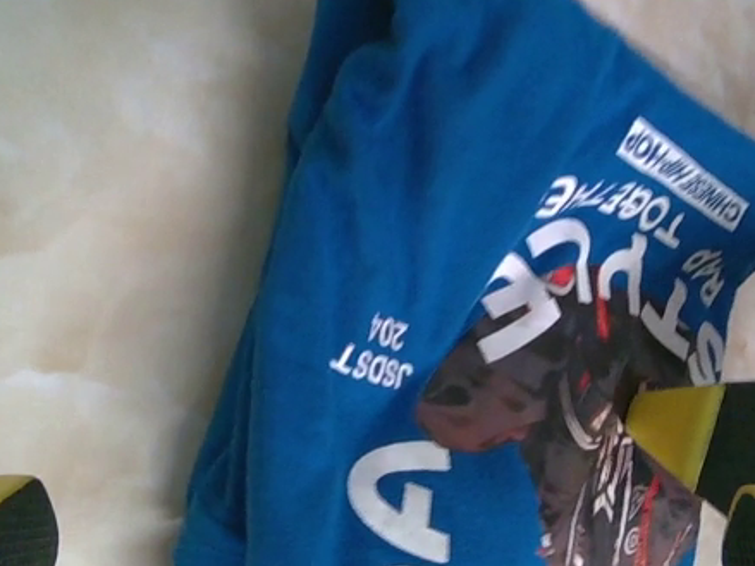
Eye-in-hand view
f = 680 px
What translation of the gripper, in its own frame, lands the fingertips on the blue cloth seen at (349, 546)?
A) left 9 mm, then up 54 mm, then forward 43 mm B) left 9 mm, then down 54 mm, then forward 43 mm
B
